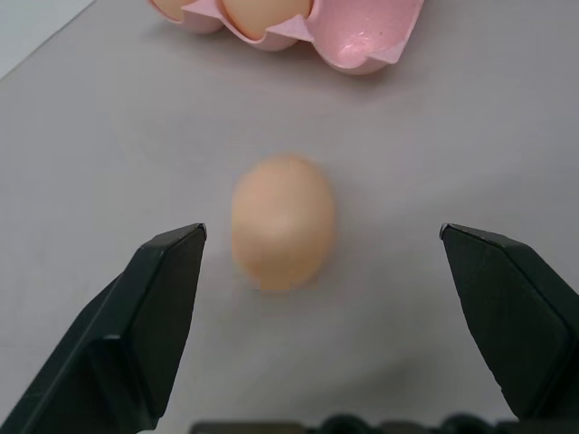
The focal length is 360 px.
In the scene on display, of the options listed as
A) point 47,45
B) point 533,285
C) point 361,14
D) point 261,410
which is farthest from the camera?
point 47,45

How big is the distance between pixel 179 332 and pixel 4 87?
23.1 centimetres

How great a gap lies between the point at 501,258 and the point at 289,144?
11.0 cm

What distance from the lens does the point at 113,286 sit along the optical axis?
6.8cm

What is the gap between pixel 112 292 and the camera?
0.065 meters

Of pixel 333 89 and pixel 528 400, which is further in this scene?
pixel 333 89

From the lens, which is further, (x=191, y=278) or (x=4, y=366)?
(x=4, y=366)

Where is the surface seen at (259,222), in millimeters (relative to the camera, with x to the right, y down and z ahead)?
(-10, 1, 118)

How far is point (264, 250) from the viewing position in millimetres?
118

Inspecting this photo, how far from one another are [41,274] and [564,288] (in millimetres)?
189

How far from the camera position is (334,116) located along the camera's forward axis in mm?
170

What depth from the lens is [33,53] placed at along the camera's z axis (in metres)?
0.225

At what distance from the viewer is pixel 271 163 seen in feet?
0.427

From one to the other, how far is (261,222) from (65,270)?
10.2cm

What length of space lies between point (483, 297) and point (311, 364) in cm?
6.3

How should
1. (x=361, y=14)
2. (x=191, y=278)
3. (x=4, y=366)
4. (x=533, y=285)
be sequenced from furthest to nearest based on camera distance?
(x=361, y=14) → (x=4, y=366) → (x=191, y=278) → (x=533, y=285)

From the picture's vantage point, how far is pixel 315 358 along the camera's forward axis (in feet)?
0.401

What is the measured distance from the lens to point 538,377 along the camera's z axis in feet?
0.214

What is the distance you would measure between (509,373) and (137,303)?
0.076 metres

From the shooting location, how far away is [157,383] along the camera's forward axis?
0.068 meters

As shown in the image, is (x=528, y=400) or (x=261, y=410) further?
(x=261, y=410)

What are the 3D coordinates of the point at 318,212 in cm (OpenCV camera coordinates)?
(1.0, -0.2, 12.7)

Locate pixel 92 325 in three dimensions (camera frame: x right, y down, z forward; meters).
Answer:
(-0.034, 0.018, 0.061)
